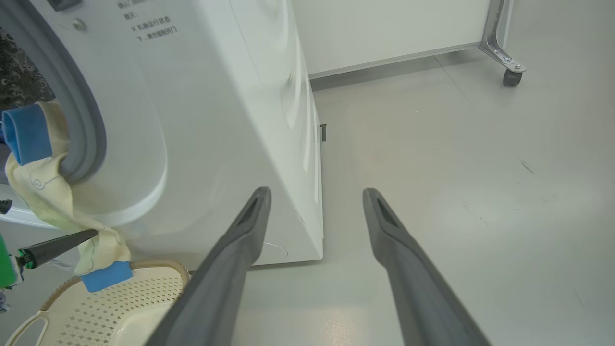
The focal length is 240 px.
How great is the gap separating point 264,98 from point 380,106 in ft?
1.856

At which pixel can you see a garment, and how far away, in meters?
(48,192), 0.243 meters

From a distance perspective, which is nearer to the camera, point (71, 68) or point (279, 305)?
point (71, 68)

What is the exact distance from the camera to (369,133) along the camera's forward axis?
25.34 inches

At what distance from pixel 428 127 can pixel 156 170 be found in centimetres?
60.5

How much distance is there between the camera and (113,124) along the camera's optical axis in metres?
0.213

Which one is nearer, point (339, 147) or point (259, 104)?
point (259, 104)

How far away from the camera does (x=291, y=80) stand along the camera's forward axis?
357 millimetres

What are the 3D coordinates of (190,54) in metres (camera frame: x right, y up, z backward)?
(-0.073, 0.075, -0.152)

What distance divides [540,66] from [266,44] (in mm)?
859

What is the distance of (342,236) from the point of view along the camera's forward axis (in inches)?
18.29

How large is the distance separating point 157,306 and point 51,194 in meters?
0.295

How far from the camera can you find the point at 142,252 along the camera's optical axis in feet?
1.247

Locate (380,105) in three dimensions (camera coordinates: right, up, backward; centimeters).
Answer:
(22.7, 19.8, -71.0)

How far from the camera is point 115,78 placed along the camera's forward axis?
179 millimetres

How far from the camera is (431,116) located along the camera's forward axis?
24.87 inches

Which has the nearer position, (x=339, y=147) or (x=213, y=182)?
(x=213, y=182)

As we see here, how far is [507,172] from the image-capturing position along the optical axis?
47.7 cm
